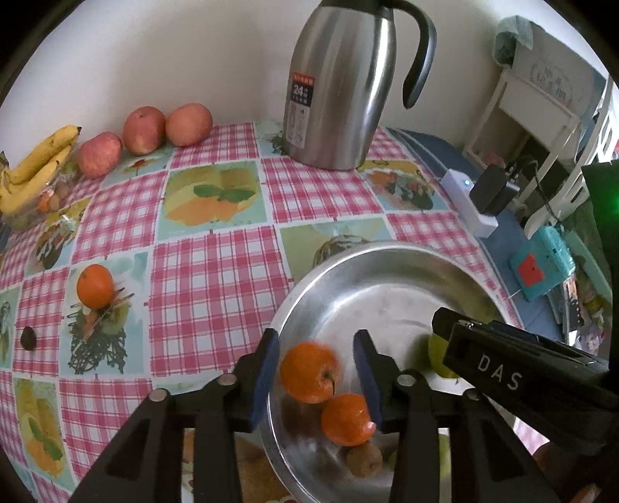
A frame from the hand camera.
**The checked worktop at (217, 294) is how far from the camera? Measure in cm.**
18.0 cm

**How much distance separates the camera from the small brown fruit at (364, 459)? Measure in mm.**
116 mm

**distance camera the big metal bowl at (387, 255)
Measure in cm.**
19.2 cm

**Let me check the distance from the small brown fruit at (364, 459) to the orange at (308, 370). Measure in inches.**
3.4 in

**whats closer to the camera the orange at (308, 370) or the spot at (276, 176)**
the orange at (308, 370)

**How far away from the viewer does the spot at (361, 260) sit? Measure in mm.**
184 mm

